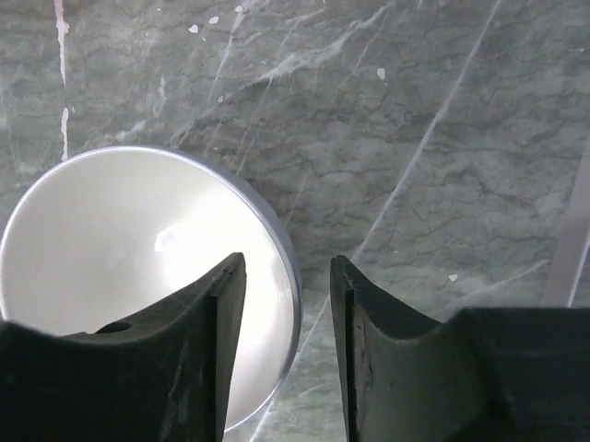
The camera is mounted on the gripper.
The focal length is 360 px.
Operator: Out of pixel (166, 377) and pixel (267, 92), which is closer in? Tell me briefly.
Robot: Should be pixel (166, 377).
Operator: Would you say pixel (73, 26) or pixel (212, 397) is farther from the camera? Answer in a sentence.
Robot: That's pixel (73, 26).
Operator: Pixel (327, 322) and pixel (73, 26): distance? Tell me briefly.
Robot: Roughly 7.9in in a straight line.
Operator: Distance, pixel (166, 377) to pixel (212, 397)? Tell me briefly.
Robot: ~1.5in
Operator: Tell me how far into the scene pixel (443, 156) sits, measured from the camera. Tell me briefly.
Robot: Depth: 6.9in.
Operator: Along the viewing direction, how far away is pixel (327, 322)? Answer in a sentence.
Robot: It's about 7.7in away.
